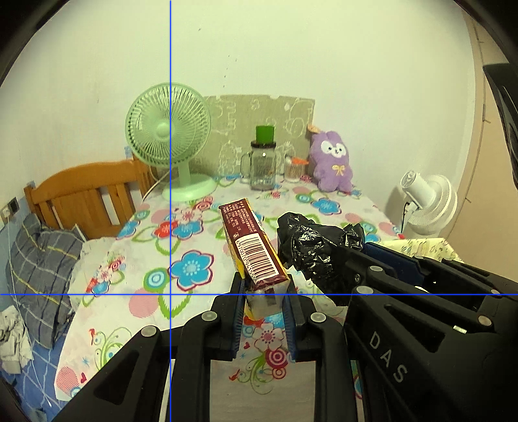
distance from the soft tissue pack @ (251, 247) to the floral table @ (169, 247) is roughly 0.320 m
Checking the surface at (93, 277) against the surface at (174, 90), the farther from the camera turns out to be the surface at (174, 90).
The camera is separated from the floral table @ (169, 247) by 0.372 m.
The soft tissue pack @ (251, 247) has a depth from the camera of 0.110 m.
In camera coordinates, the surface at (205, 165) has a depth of 0.662 m.
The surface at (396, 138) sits 0.640 m from the camera.
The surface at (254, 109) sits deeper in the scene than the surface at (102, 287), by 0.301 m.
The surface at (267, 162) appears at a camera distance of 0.535 m.
